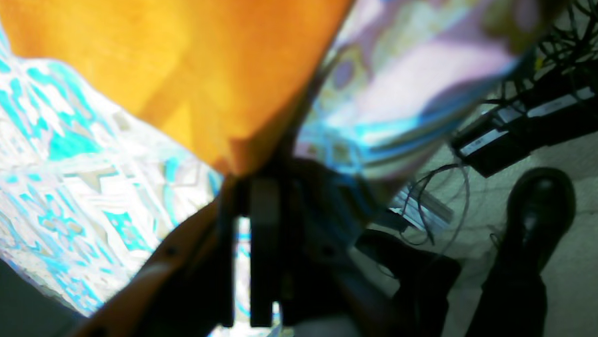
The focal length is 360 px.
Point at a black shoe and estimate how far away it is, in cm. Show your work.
Position in the image: (541, 202)
Opposite edges: (526, 265), (551, 168)
Size in pixels = √((551 - 526)² + (265 - 168)²) = 100 px
True size ≈ 20.2 cm
Distance from the camera = focal length × true size / size in pixels = 360 × 20.2 / 100 = 72.7 cm
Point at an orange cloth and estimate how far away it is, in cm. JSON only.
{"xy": [197, 47], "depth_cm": 8.9}
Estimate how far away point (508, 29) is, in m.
0.063
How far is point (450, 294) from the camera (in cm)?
103.2
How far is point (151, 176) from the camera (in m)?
0.152
